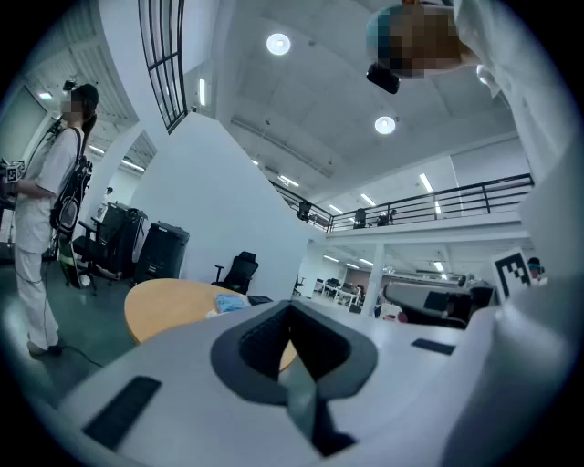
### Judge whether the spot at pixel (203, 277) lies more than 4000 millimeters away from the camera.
No

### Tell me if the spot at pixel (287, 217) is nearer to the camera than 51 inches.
No

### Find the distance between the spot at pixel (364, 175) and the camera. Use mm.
4446 millimeters, roughly.

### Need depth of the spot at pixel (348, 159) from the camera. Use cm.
Roughly 485.8 centimeters from the viewpoint.

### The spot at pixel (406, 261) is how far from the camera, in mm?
Estimated at 4152 millimeters.

